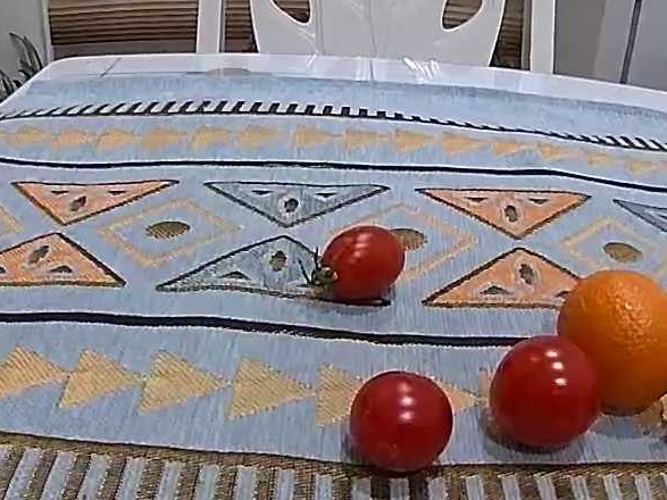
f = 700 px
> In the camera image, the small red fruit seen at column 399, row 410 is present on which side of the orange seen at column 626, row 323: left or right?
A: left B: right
A
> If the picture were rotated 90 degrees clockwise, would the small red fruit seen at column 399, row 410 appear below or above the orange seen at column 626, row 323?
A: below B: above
B
